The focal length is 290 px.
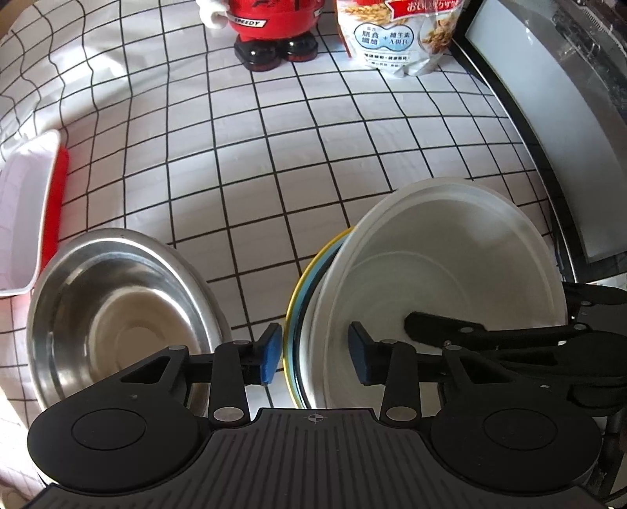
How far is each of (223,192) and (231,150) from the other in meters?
0.043

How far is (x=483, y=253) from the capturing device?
14.4cm

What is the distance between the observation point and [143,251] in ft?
0.522

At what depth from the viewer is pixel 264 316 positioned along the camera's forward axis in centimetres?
21.8

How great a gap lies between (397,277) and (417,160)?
0.494 feet

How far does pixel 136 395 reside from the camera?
59 millimetres

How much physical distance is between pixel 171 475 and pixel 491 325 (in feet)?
0.580

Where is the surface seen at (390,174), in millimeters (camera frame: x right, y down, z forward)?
(69, -76, 253)

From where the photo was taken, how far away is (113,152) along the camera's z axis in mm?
237

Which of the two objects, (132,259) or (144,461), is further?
(132,259)

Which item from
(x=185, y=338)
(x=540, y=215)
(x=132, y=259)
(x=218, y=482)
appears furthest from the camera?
(x=540, y=215)

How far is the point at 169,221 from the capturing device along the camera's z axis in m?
0.227

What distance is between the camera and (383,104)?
0.271 metres

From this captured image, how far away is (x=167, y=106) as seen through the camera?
25.2 centimetres

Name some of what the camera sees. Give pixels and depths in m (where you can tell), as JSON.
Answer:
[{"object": "white tray", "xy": [23, 219]}, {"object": "white bowl", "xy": [438, 274], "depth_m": 0.166}, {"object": "yellow-rimmed dish", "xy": [292, 313]}]

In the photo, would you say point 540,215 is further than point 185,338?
Yes

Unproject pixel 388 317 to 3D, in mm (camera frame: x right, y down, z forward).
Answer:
(43, 34, 164)

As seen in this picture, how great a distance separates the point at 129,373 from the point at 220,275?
0.153 metres
